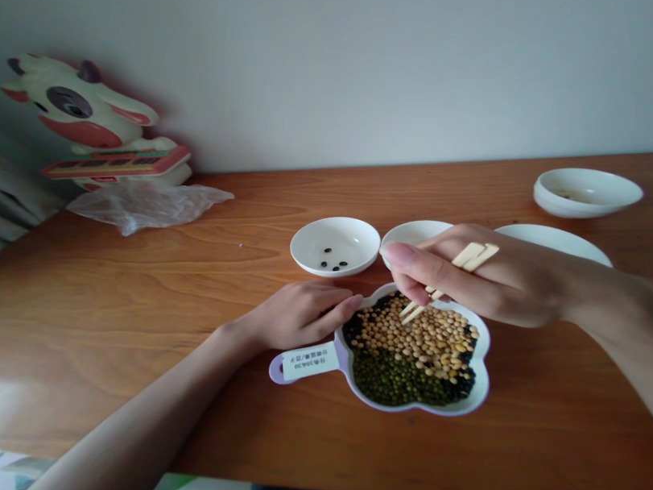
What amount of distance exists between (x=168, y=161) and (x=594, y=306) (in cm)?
63.9

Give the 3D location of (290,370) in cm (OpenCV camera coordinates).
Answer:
(-3.1, 14.8, 24.1)

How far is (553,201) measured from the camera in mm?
339

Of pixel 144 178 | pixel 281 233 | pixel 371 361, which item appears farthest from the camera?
pixel 144 178

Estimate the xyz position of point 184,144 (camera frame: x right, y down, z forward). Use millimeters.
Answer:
(-300, -283, 525)

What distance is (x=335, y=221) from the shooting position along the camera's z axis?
34.0 centimetres

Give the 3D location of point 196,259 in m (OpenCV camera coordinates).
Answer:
(-0.207, 0.029, 0.418)

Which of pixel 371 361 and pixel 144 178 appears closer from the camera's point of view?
pixel 371 361

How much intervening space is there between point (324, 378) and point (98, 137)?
660 millimetres

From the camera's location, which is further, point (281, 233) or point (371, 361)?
point (281, 233)

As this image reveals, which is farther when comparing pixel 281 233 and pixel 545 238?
pixel 281 233

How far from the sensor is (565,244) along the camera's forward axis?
0.869ft

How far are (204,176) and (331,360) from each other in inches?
23.46

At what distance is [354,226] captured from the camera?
33.1 cm

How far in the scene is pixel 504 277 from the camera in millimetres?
126

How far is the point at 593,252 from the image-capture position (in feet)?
0.83

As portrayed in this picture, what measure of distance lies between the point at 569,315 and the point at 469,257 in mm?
74

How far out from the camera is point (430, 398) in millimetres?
225

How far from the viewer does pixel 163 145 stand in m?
0.51

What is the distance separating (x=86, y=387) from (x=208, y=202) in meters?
0.36

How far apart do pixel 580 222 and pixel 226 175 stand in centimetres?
69.7

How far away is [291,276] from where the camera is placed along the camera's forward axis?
0.36m

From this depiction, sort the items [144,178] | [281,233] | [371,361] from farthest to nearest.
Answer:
[144,178] → [281,233] → [371,361]
